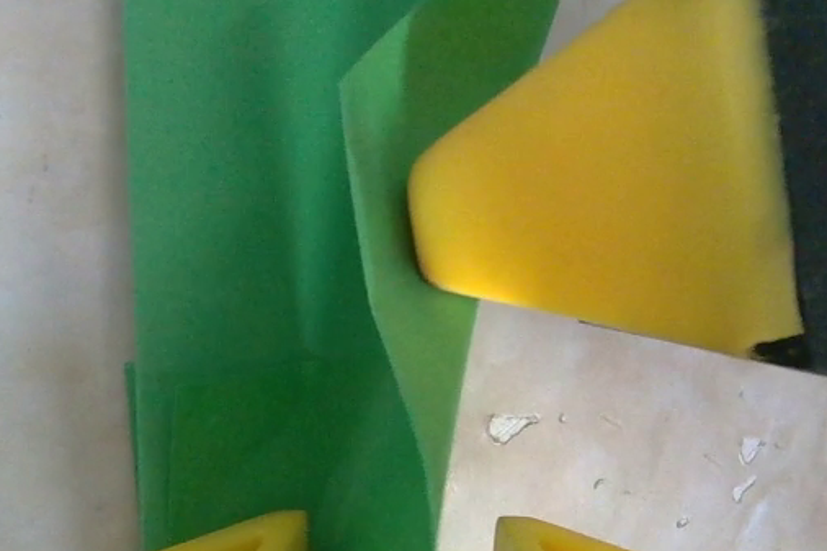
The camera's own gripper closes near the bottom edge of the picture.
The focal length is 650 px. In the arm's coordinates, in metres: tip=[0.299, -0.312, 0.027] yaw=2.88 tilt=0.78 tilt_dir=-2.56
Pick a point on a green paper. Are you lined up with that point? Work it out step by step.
Green paper: pixel (301, 357)
Where the gripper would land if lowered straight down: (403, 547)
Gap right in the picture ≈ -0.012 m
Gap up in the picture ≈ 0.028 m
Picture right, in the arm's axes = (cos(yaw), sin(yaw)) = (cos(2.88), sin(2.88)) = (-0.966, 0.259)
Picture up, in the arm's axes = (-sin(yaw), cos(yaw)) = (-0.259, -0.966)
Move = gap right * picture right + gap up * picture up = -0.012 * (-0.966, 0.259) + 0.028 * (-0.259, -0.966) = (0.004, -0.030) m
New position = tip + move = (0.299, -0.312) + (0.004, -0.030) = (0.303, -0.342) m
Distance to move = sqrt(0.004^2 + (-0.030)^2) = 0.030 m
Lined up (within 0.02 m)? 0.030 >= 0.02, so no
